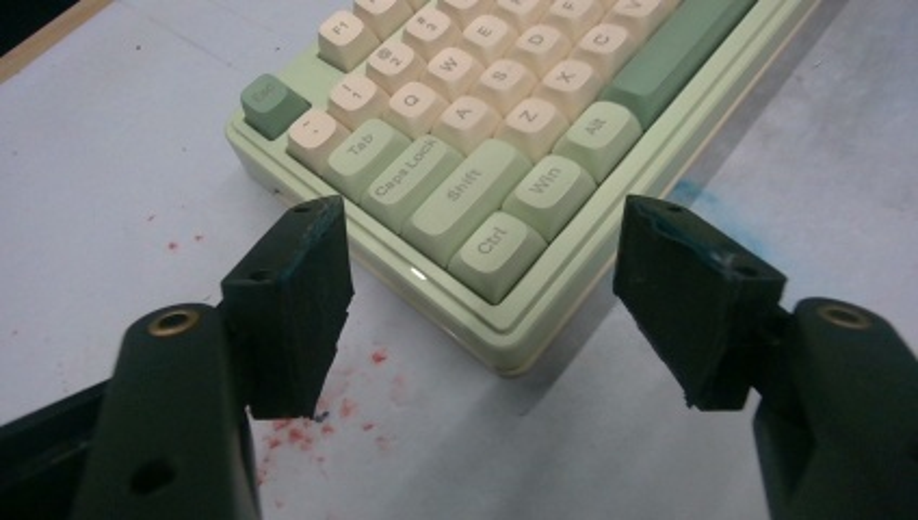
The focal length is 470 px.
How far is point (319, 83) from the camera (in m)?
0.175
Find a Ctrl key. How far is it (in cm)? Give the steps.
Pixel: (499, 254)
Endpoints: (471, 286), (523, 223)
Size in the image = √((523 - 471)² + (286 - 223)²) = 82 px
Real size ≈ 2.2 cm
Distance = focal length × real size / size in the image = 470 × 2.2 / 82 = 12.6 cm
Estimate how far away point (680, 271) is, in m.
0.084
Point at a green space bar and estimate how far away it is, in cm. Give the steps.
Pixel: (654, 76)
Endpoints: (657, 32), (698, 67)
Size in the image = √((698 - 657)² + (67 - 32)²) = 54 px
Real size ≈ 1.7 cm
Distance = focal length × real size / size in the image = 470 × 1.7 / 54 = 14.8 cm
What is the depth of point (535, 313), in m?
0.123
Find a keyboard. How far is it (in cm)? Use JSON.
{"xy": [483, 113], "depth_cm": 14.6}
